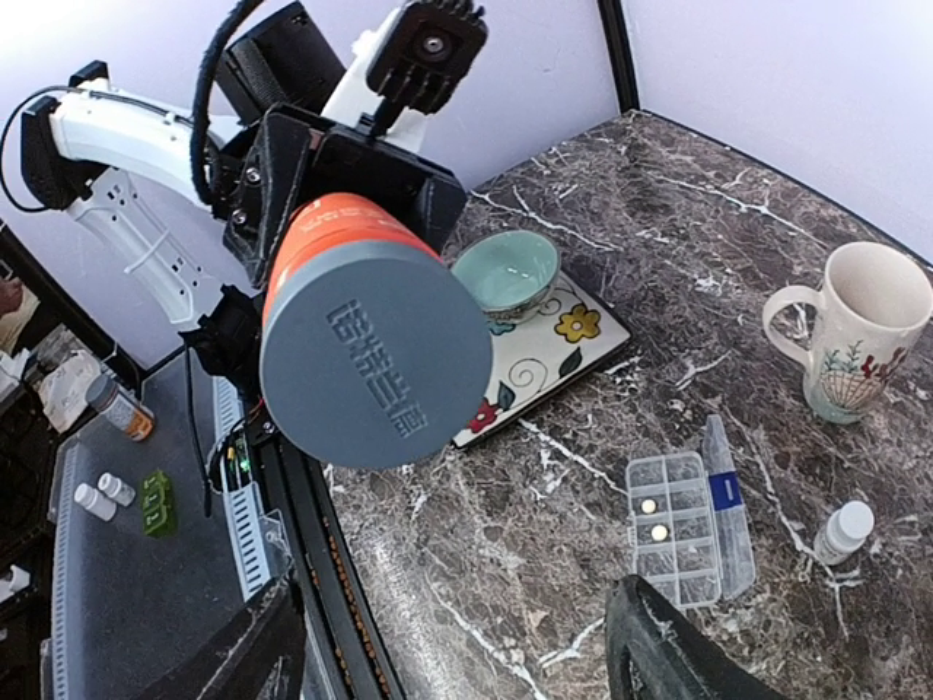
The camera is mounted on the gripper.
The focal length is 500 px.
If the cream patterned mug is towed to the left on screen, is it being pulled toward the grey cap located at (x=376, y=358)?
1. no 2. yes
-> 2
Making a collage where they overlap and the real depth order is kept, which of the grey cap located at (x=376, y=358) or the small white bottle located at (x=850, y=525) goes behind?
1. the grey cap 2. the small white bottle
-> 2
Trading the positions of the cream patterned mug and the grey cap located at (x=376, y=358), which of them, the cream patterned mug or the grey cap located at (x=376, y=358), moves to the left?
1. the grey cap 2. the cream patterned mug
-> 2
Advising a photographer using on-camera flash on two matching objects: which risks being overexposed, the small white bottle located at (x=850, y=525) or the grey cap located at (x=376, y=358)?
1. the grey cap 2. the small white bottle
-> 1
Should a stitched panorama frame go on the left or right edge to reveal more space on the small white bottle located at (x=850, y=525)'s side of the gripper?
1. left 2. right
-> 2
